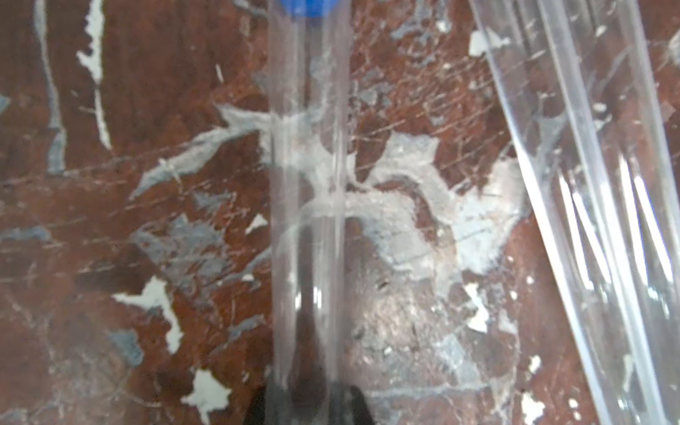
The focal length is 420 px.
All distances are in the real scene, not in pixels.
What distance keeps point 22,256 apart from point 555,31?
0.121 meters

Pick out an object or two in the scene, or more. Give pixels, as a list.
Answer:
- clear blue-capped test tube [308,187]

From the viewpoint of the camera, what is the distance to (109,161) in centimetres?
8.0

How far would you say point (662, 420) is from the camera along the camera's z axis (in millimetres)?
129

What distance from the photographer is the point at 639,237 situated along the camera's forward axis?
113 millimetres

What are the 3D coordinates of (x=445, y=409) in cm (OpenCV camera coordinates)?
(2.6, 4.5, 11.2)

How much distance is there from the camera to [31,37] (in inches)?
2.83

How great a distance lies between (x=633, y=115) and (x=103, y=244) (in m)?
0.123

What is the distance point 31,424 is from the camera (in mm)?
89

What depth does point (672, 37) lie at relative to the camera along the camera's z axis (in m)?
0.102

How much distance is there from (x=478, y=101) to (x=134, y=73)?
7.3cm

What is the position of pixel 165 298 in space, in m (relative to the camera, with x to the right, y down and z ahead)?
(-0.038, 0.017, 0.090)

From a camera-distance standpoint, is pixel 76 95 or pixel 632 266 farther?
pixel 632 266

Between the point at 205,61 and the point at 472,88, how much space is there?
5.8 centimetres

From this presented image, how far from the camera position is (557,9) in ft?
0.303

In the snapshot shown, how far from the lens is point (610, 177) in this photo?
0.107 m

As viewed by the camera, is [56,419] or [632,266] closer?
[56,419]
